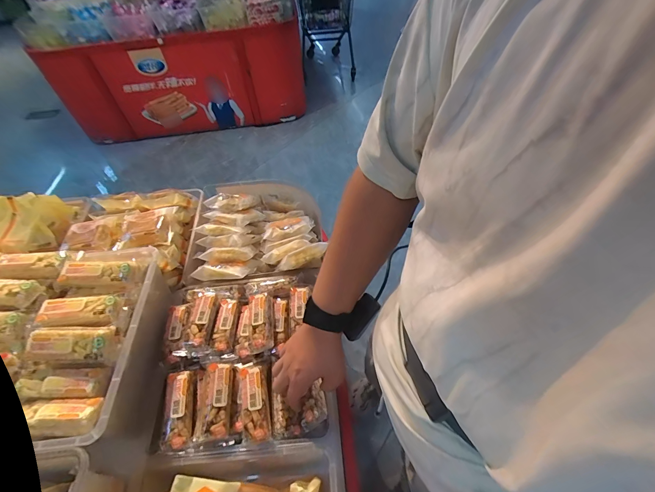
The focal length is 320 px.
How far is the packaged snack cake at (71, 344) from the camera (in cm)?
43.9
